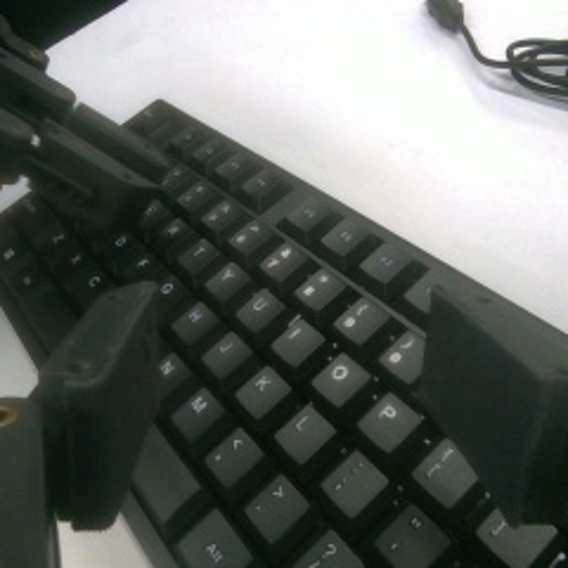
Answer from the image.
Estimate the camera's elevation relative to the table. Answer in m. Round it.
About 0.16 m
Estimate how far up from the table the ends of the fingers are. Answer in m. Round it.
About 0.07 m
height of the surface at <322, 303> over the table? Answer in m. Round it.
About 0.02 m
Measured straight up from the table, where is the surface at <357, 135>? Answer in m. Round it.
About 0.00 m
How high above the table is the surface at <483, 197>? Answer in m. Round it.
About 0.00 m
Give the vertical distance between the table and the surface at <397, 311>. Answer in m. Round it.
About 0.02 m
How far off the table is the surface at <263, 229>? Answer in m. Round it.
About 0.02 m
